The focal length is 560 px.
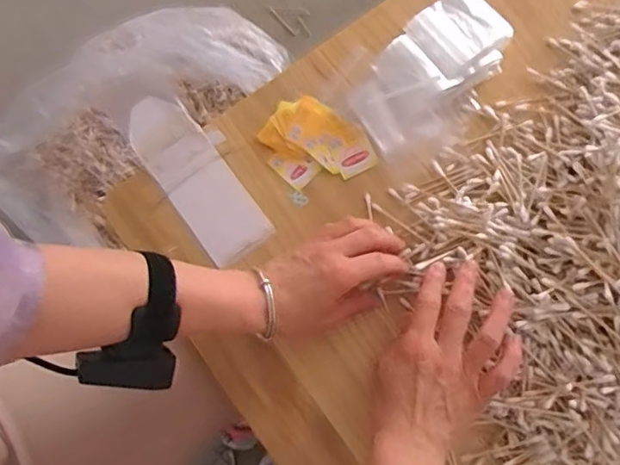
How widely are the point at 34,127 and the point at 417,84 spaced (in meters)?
0.697

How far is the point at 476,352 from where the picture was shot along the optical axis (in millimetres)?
416

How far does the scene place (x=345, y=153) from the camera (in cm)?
51.7

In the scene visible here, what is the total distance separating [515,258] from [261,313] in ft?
0.711

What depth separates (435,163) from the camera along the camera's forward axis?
1.661 ft

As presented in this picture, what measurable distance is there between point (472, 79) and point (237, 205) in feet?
0.799

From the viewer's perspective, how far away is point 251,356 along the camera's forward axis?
1.562ft

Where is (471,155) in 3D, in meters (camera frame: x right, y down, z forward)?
(0.147, -0.070, 0.511)

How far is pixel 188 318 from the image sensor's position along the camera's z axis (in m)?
0.393

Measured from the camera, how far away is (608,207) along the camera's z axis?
438 millimetres

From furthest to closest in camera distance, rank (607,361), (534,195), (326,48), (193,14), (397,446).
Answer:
(193,14), (326,48), (534,195), (607,361), (397,446)

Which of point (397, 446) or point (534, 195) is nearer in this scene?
point (397, 446)

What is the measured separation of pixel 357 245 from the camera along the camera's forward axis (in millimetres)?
453

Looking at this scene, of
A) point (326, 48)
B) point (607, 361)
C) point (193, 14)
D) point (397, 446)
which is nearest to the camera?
point (397, 446)

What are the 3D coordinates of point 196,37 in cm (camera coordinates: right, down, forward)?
(-17.3, -29.9, 86.0)

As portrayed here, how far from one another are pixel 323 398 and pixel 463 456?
12.5cm

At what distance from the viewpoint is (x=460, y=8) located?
1.682 feet

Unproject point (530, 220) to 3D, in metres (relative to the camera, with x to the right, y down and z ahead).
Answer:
(0.184, -0.010, 0.470)

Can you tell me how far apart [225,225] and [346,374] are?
17.2 centimetres

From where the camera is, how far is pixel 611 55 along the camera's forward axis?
50.9 centimetres

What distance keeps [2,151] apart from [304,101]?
0.637 metres

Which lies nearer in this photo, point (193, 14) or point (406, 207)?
point (406, 207)

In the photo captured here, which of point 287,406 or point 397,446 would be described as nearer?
point 397,446
